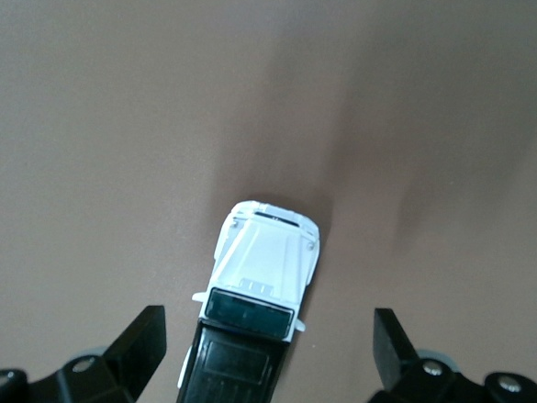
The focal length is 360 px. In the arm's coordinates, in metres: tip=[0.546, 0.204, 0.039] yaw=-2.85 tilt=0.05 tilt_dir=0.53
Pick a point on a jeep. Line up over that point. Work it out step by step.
Jeep: pixel (258, 305)
Spot straight below the gripper: (272, 315)
Offset right in the image: about -0.007 m
Offset up in the image: about 0.005 m
Image right, in the arm's axes = (cos(yaw), sin(yaw)) = (cos(-2.85), sin(-2.85)) = (-0.958, -0.287)
Image up, in the arm's axes = (-sin(yaw), cos(yaw)) = (0.287, -0.958)
Move = offset right * image right + offset up * image up = -0.007 * (-0.958, -0.287) + 0.005 * (0.287, -0.958) = (0.008, -0.003) m
Target = tip + move = (0.546, 0.204) + (0.008, -0.003) = (0.554, 0.201) m
Distance to move = sqrt(0.008^2 + (-0.003)^2) = 0.009 m
Lined up before the move (within 0.02 m)? 0.009 < 0.02, so yes
